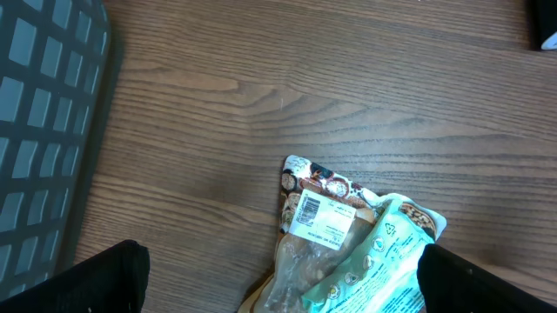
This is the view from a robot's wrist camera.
* **estimated 3D distance, the spot at pixel x=76, y=179 to the spot at pixel x=312, y=30:** 25.9 cm.
* **straight-line distance the spot at pixel x=244, y=294 to the spot at pixel x=447, y=136:** 24.8 cm.
* **nearest pick (the spot at pixel x=312, y=30, the spot at pixel x=422, y=237):** The spot at pixel x=422, y=237.
* **the spot at pixel x=110, y=63 to the spot at pixel x=422, y=237 straight line:** 34.2 cm.
* **distance camera to the spot at pixel x=224, y=273:** 27.3 cm.
* **sensor-to-spot at pixel x=110, y=63 distance:** 29.0 cm.
* **lens-to-spot at pixel x=76, y=179 distance:** 24.4 cm.
